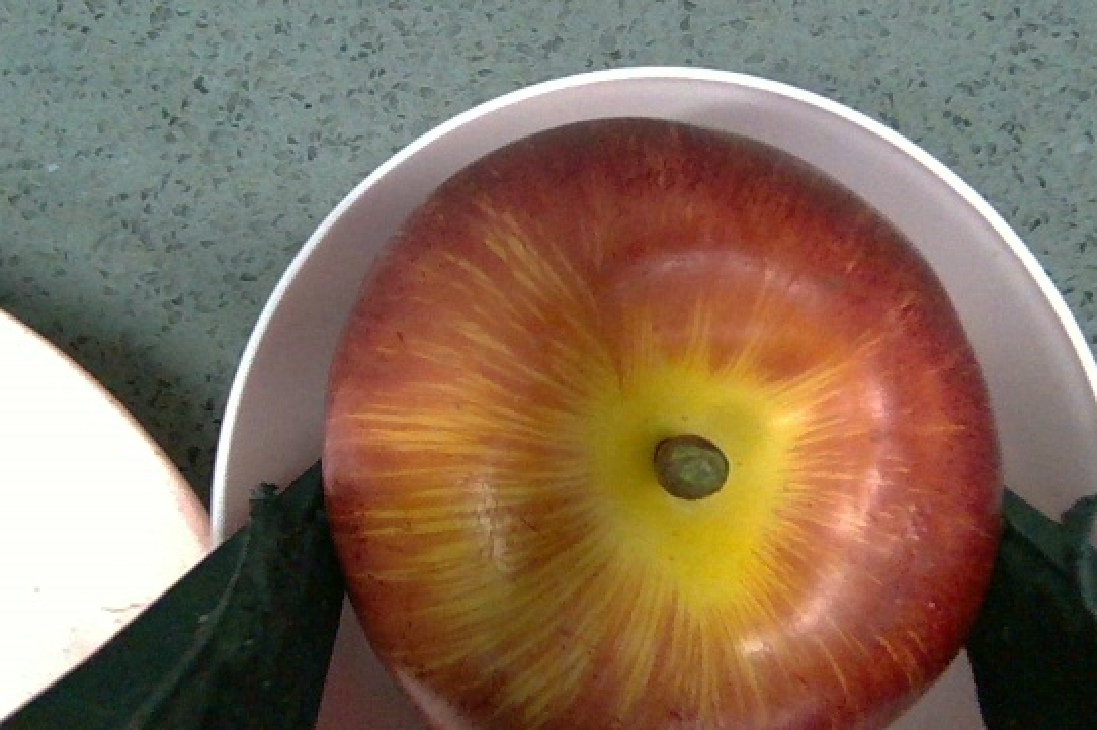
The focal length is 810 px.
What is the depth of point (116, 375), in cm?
14.5
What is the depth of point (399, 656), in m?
0.076
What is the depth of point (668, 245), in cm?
7.6
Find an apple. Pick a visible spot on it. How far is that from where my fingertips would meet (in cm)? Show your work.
Where the fingertips would meet: at (647, 490), depth ≈ 10.2 cm
Apple: at (662, 488), depth ≈ 7.6 cm
Forward = object depth - fingertip depth = 7.6 - 10.2 = -2.6 cm
Right of the fingertips ≈ -0.1 cm
Down from the fingertips ≈ -0.5 cm
Total distance = √(forward² + right² + down²) = √((-2.6)² + (-0.1)² + (-0.5)²) = 2.6 cm
